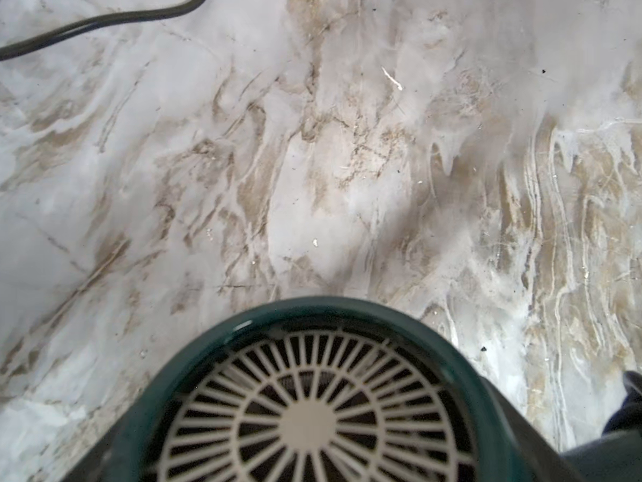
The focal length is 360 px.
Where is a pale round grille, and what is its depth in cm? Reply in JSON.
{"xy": [314, 418], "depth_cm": 7.0}
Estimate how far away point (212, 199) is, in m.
0.198
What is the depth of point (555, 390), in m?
0.229
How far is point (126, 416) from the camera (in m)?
0.065
